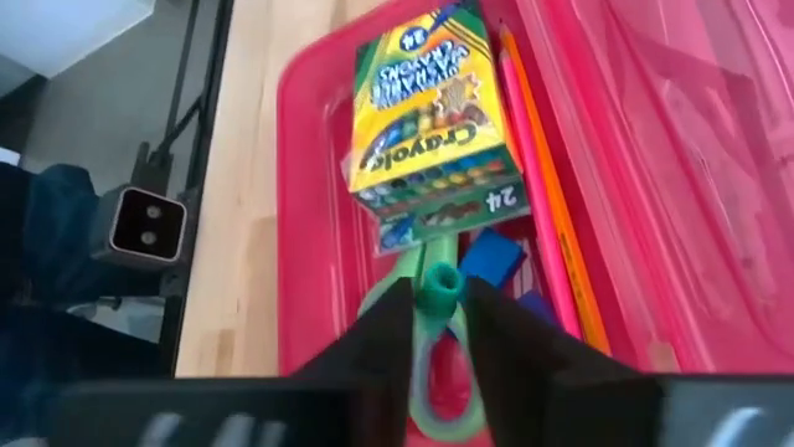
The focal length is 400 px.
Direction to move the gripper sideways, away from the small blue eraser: left.
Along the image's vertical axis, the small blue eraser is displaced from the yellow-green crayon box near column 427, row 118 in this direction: down.
